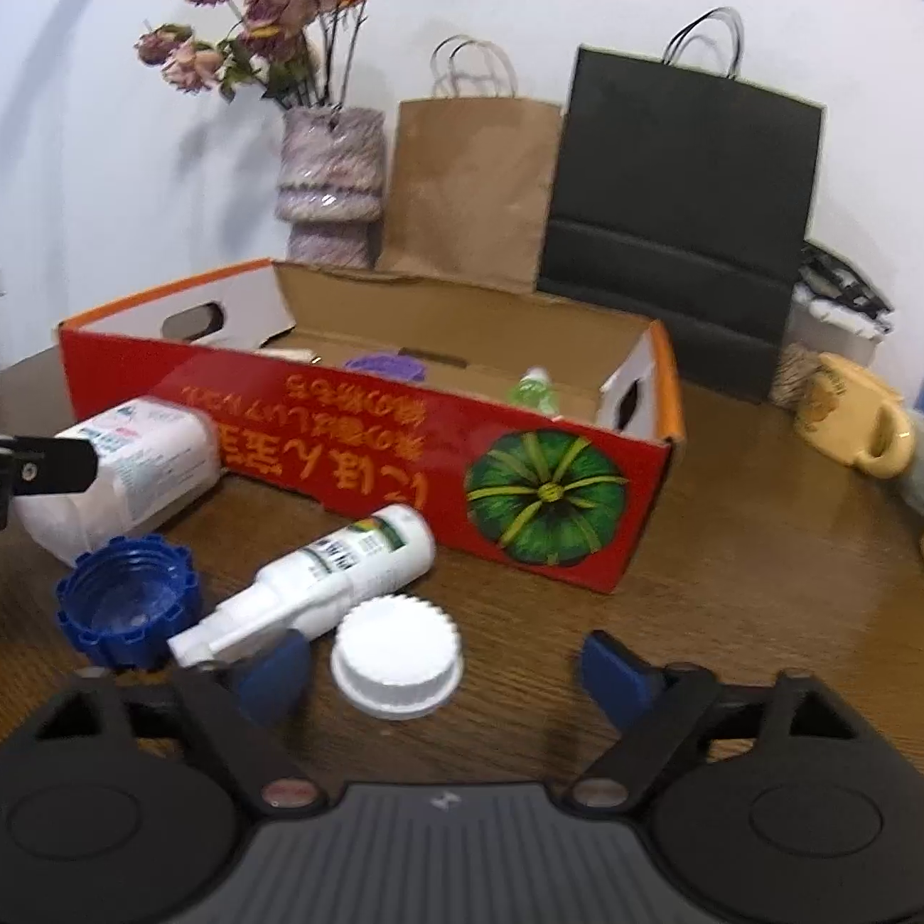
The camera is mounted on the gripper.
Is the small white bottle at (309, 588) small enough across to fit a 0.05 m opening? Yes
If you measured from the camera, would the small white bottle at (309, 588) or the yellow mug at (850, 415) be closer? The small white bottle
